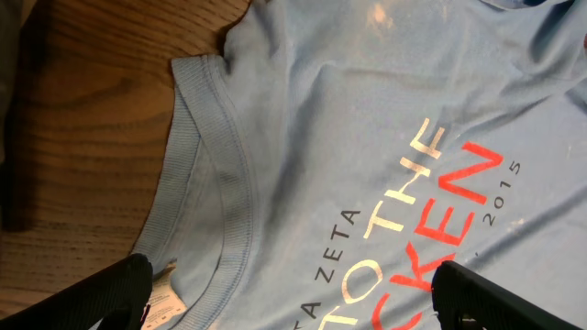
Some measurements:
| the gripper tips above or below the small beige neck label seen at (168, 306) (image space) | Above. |
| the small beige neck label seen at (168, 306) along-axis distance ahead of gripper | 4.9 cm. |
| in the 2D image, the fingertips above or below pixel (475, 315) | Above. |
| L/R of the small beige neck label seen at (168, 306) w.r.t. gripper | Left. |
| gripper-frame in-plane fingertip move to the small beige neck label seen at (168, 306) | Left 7.4 cm, down 8.0 cm. |
